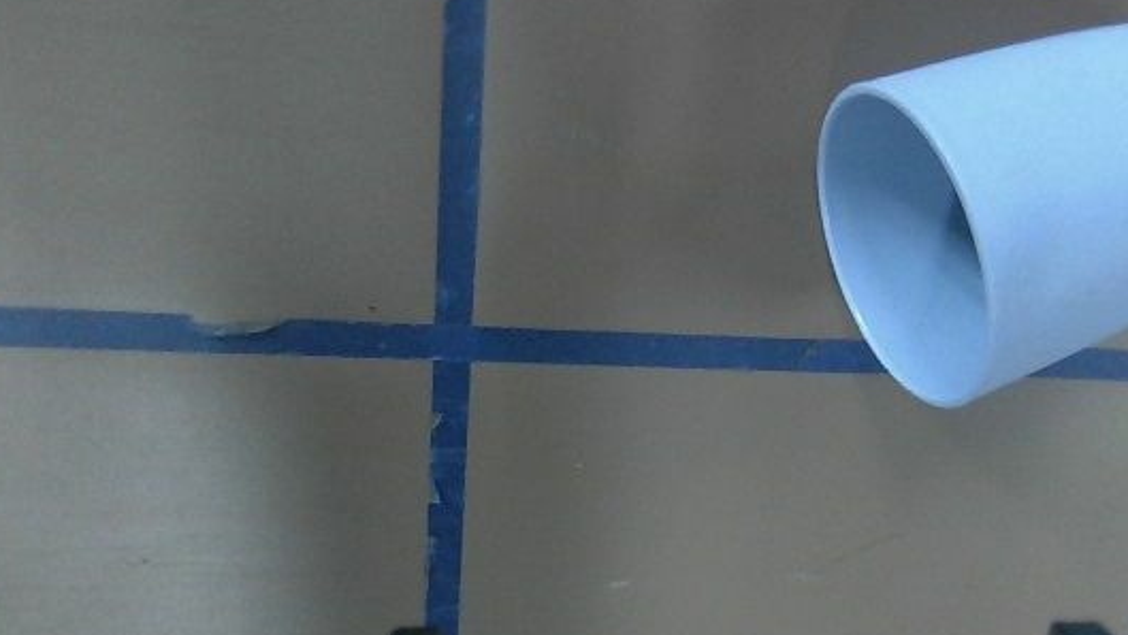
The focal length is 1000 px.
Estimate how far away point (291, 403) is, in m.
0.240
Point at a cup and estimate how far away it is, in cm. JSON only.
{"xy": [1026, 197], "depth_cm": 20.9}
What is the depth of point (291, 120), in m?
0.218
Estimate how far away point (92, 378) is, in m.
0.226
